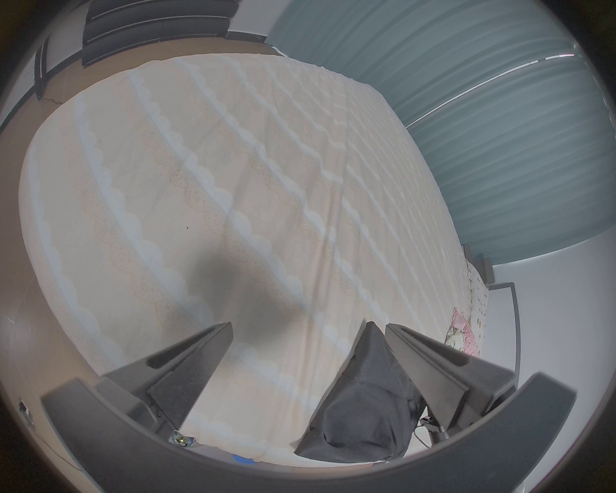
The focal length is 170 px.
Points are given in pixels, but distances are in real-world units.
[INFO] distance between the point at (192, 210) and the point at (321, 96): 0.372 m
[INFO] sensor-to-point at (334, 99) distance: 0.323 m
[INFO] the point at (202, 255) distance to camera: 0.118 m
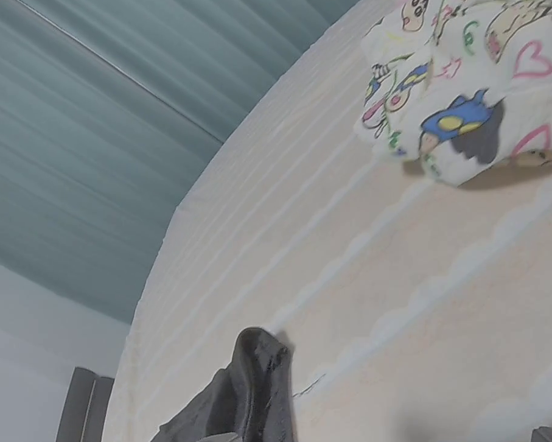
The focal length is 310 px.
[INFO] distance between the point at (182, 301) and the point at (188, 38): 1.347 m
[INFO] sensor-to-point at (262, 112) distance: 0.984 m
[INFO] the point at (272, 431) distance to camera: 0.180 m
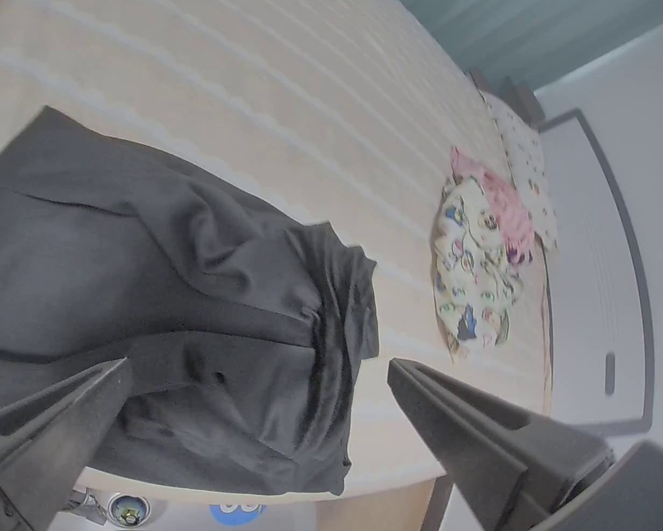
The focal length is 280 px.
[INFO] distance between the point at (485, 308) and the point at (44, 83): 0.551 m
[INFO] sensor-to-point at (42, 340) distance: 0.090 m
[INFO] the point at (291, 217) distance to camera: 0.239 m
